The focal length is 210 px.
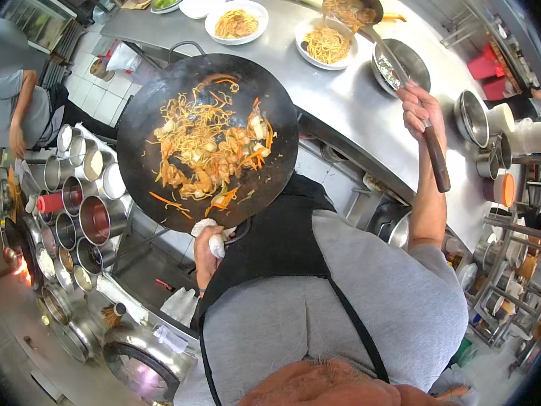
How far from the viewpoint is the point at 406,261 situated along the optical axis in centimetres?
21.8

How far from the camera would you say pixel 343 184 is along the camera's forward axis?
4.566 feet

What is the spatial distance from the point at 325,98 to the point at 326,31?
0.777 feet

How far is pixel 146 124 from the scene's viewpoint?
44.7cm

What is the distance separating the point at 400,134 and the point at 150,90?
0.745 meters

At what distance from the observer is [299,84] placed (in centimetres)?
53.1

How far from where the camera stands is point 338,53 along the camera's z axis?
1.584 feet

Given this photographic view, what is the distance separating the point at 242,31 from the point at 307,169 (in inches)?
40.23

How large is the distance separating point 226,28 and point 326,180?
1.130 meters

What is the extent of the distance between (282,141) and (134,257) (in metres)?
1.044

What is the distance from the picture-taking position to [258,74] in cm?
44.7

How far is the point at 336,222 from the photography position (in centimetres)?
34.2

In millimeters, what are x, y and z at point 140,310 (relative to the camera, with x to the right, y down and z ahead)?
(-485, 415, 599)

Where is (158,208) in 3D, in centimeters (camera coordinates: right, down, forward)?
(-25.9, 1.4, 43.6)

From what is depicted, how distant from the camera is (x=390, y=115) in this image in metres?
0.544

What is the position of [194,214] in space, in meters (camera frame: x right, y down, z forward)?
(-0.173, 0.027, 0.457)

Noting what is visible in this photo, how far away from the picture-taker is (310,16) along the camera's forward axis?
46.4cm

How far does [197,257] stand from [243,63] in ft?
1.536
